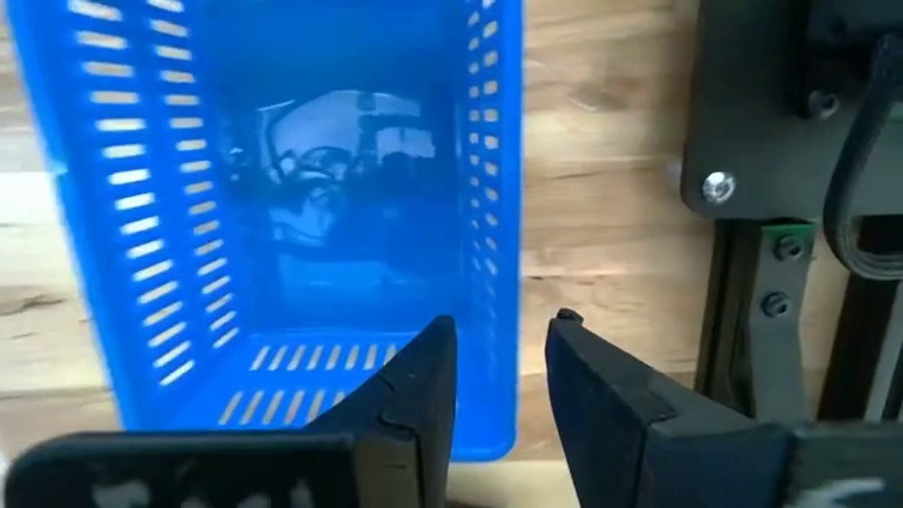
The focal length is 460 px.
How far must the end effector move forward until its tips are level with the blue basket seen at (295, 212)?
About 2.7 inches, forward only.
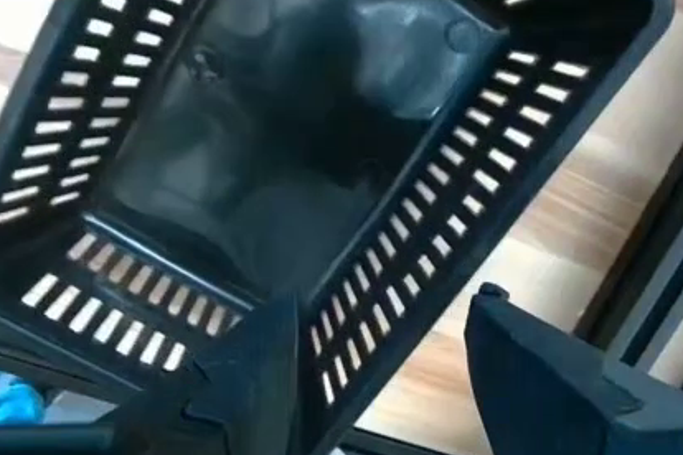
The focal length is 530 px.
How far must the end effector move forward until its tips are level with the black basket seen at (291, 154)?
About 3.2 inches, forward only.
